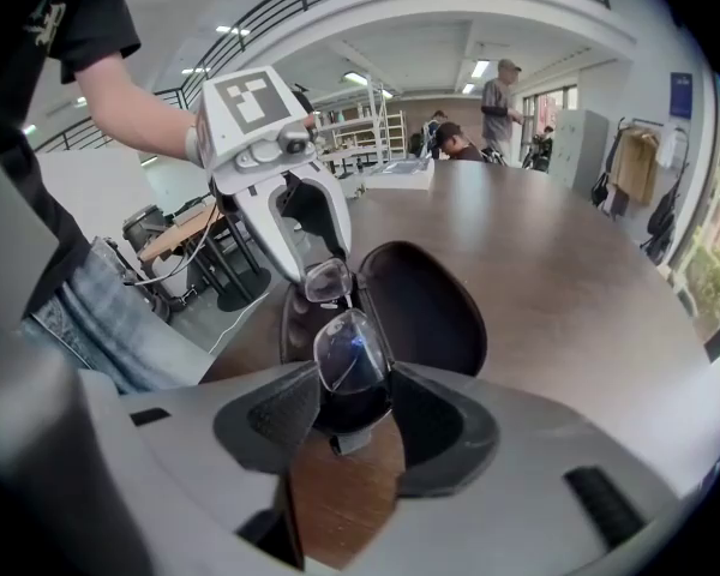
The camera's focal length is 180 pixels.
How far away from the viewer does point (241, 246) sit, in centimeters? 160.0
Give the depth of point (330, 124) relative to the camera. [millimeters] 2196
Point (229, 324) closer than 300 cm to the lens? Yes.
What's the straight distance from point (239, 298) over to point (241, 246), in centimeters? 52.1
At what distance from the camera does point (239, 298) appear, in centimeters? 154.1
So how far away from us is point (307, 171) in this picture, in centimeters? 15.7
